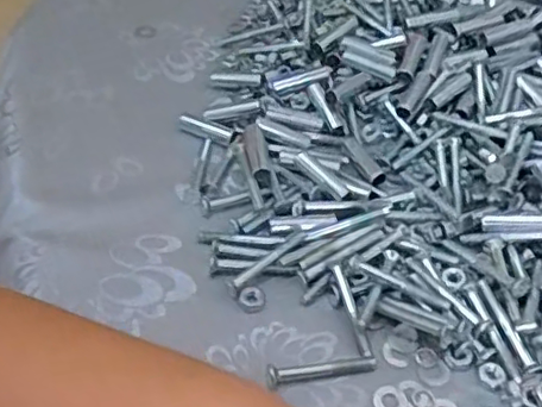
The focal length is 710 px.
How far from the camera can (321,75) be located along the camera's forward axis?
0.500 m

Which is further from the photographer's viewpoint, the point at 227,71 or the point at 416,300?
the point at 227,71

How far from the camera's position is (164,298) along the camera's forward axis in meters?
0.384

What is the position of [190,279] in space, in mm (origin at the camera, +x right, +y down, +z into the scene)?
(-45, 42, 393)

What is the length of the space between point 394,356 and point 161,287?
0.130m

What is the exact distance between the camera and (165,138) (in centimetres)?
47.0

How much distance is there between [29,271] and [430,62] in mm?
303

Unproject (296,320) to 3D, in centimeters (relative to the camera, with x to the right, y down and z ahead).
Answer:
(1.4, 6.3, 38.1)

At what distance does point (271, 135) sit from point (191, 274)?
0.388ft

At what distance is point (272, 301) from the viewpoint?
387 millimetres

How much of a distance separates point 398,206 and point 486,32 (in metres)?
0.175

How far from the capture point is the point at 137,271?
0.397 meters

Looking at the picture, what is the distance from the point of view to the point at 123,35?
1.801ft

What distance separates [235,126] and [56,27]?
211 millimetres

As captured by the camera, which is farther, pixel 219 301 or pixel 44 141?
pixel 44 141

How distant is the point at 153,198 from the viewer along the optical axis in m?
0.433

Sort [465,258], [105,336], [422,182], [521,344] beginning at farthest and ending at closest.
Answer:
[422,182] → [465,258] → [521,344] → [105,336]

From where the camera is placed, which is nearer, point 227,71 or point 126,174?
point 126,174

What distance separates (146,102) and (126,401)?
271 mm

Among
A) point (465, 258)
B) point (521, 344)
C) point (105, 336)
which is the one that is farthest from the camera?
point (465, 258)

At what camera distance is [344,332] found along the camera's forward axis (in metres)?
0.381

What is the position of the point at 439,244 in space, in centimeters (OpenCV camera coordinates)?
(9.7, 2.4, 41.5)

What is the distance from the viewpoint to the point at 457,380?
36.3 centimetres
